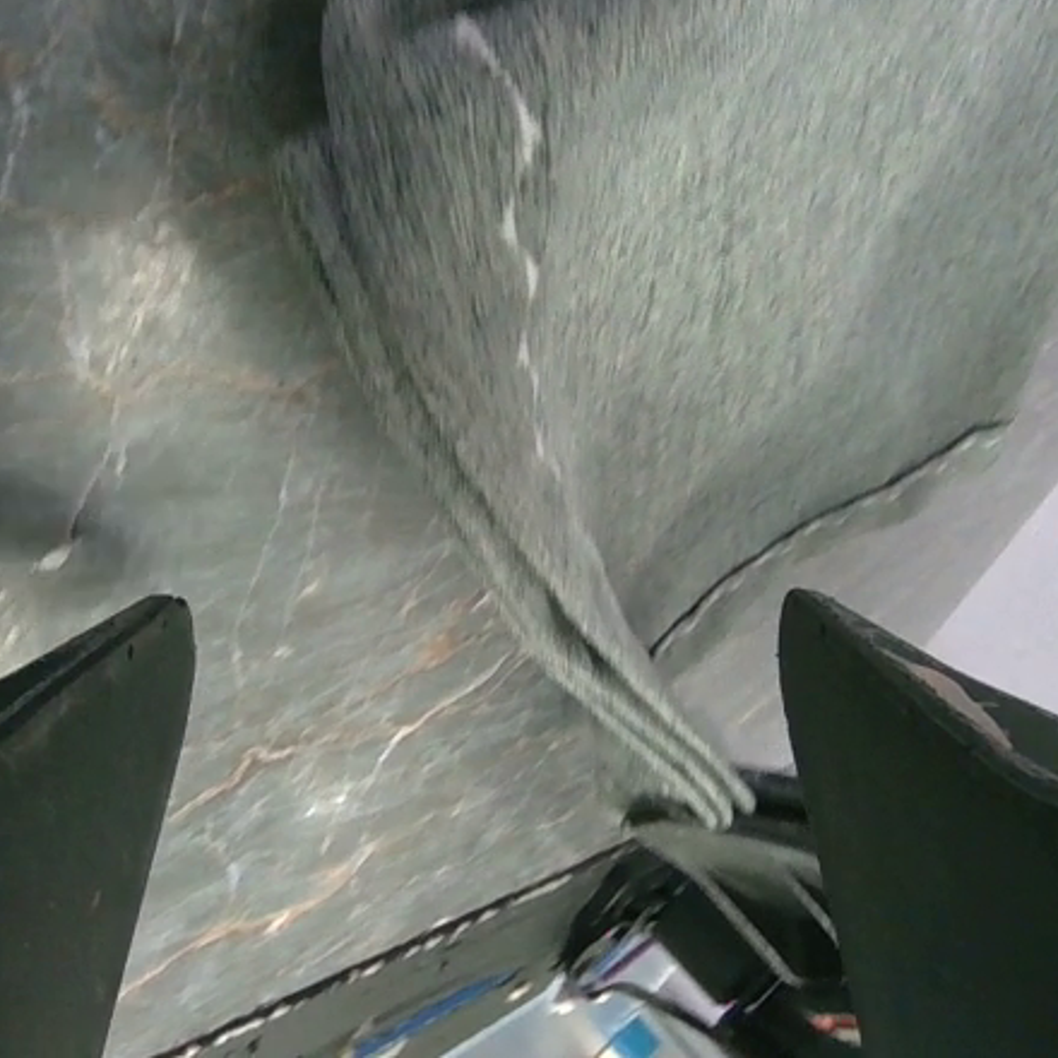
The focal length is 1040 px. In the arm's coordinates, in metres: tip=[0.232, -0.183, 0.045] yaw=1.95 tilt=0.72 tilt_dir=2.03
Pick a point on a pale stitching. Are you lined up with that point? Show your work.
Pale stitching: pixel (472, 42)
Spot straight below the gripper: (328, 473)
Gap right in the image ≈ 0.022 m
Gap up in the image ≈ 0.068 m
Image right, in the arm's axes = (cos(yaw), sin(yaw)) = (cos(1.95), sin(1.95)) = (-0.370, 0.929)
Image up, in the arm's axes = (-sin(yaw), cos(yaw)) = (-0.929, -0.370)
Move = gap right * image right + gap up * image up = 0.022 * (-0.370, 0.929) + 0.068 * (-0.929, -0.370) = (-0.071, -0.005) m
Target = tip + move = (0.232, -0.183) + (-0.071, -0.005) = (0.161, -0.188) m
Distance to move = sqrt((-0.071)^2 + (-0.005)^2) = 0.071 m
Lined up (within 0.02 m)? 0.071 >= 0.02, so no
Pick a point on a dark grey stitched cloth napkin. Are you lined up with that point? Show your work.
Dark grey stitched cloth napkin: pixel (698, 179)
Spot straight below the gripper: (328, 473)
Gap right in the image ≈ 0.075 m
Gap up in the image ≈ 0.026 m
Image right, in the arm's axes = (cos(yaw), sin(yaw)) = (cos(1.95), sin(1.95)) = (-0.370, 0.929)
Image up, in the arm's axes = (-sin(yaw), cos(yaw)) = (-0.929, -0.370)
Move = gap right * image right + gap up * image up = 0.075 * (-0.370, 0.929) + 0.026 * (-0.929, -0.370) = (-0.052, 0.060) m
Target = tip + move = (0.232, -0.183) + (-0.052, 0.060) = (0.180, -0.123) m
Distance to move = sqrt((-0.052)^2 + 0.060^2) = 0.079 m
Lined up (within 0.02 m)? 0.079 >= 0.02, so no
